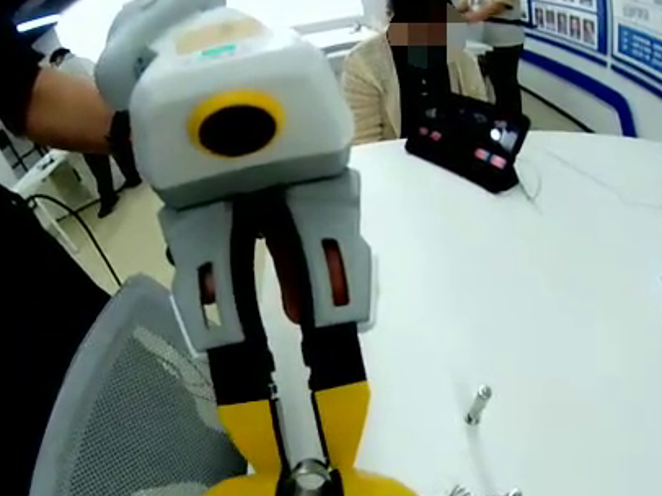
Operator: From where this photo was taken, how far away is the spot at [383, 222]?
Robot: About 504 millimeters.
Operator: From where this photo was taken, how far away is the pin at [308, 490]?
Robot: About 96 millimeters.
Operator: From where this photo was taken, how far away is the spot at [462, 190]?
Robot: About 538 millimeters.
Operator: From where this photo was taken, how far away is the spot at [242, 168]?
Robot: About 107 millimeters.
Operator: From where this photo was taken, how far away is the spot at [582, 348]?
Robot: About 292 millimeters.
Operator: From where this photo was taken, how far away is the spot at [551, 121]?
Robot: About 2455 millimeters.
